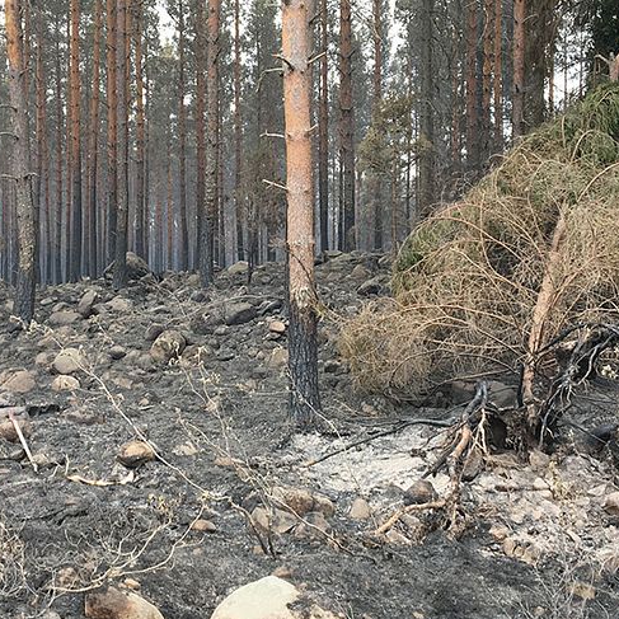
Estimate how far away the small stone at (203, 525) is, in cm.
409.2
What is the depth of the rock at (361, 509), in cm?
441.0
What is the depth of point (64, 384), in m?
7.832
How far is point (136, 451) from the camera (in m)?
5.223
